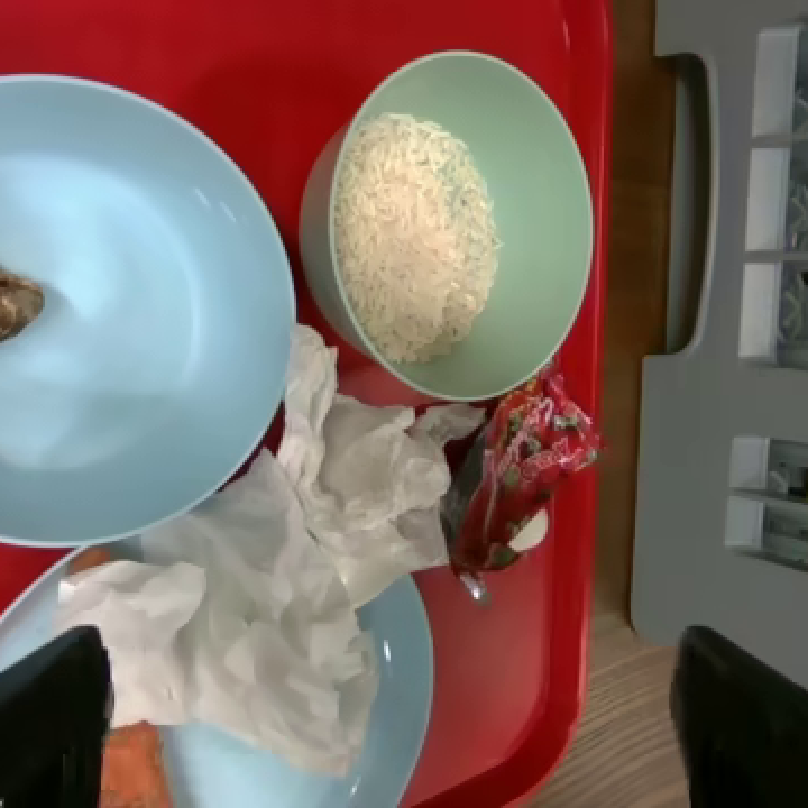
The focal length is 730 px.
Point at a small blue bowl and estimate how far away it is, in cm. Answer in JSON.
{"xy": [54, 438], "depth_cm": 22.8}
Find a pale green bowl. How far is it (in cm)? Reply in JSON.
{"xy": [458, 88], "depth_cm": 26.6}
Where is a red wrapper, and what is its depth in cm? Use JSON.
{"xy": [539, 441], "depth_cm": 34.5}
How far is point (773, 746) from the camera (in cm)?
7.1
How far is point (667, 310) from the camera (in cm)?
40.1
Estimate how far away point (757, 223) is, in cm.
34.2
